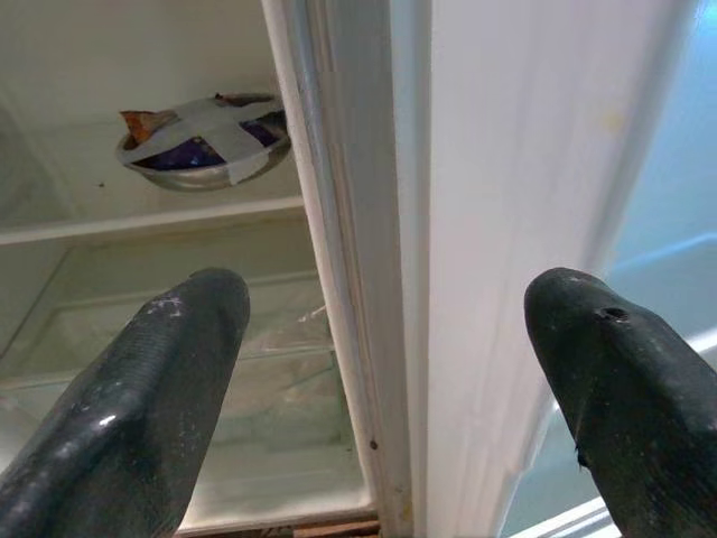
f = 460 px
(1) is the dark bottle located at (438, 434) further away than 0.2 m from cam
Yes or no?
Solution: I can't tell, because I don't see any dark bottle.
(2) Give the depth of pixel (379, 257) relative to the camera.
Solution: 0.240 m.
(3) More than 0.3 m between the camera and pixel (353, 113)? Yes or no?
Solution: No.
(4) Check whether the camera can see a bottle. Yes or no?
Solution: No.
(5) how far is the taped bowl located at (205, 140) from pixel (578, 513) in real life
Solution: 0.457 m.
